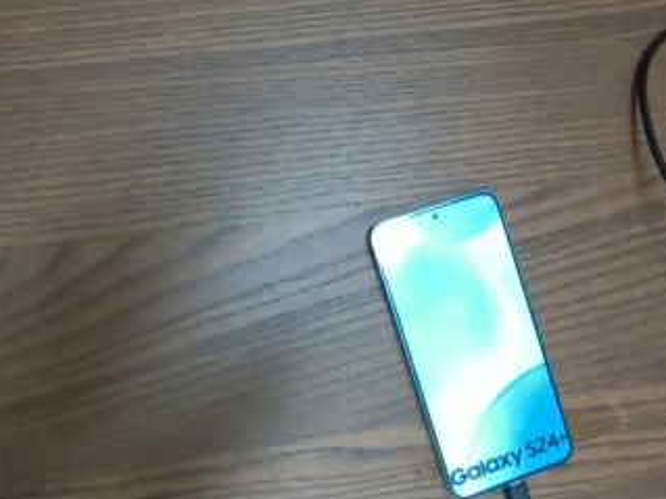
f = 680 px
The phone at 443,253 is at a depth of 36.9 centimeters.
Side to side, the width of the phone at 443,253 is about 7.4 centimeters.
The estimated length of the phone at 443,253 is 15.7 centimeters.
